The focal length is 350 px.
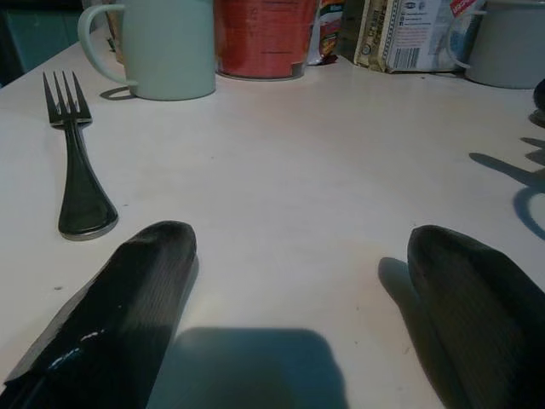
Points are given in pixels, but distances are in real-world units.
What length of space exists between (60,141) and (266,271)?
17.1cm

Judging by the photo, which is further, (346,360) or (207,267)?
(207,267)

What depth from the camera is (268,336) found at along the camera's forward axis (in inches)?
3.98

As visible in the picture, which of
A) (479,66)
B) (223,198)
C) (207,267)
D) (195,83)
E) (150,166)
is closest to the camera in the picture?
(207,267)

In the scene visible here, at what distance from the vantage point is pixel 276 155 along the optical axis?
0.209m

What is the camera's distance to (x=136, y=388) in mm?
69

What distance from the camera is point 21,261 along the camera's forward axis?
0.124 metres

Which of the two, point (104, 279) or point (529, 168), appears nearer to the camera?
point (104, 279)

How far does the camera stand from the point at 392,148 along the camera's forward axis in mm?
224

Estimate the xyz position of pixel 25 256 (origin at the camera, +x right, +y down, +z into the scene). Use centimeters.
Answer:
(-9.0, 1.8, 12.6)

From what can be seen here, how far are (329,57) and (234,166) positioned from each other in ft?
1.137

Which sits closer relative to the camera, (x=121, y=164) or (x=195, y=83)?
(x=121, y=164)

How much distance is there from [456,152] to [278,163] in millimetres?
117

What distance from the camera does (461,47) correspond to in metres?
0.418

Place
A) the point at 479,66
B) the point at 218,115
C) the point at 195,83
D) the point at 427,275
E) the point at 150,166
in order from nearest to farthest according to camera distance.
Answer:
the point at 427,275
the point at 150,166
the point at 218,115
the point at 195,83
the point at 479,66

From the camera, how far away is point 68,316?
0.063 metres

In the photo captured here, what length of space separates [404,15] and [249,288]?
0.396 meters

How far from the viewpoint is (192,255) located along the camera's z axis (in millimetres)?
108

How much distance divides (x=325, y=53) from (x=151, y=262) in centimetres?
45.0

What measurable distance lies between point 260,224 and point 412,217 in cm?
6.8

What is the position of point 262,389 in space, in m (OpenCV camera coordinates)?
(-0.003, 0.046, 0.088)

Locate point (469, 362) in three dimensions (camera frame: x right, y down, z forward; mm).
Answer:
(41, 33, 73)

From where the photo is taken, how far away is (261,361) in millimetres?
95
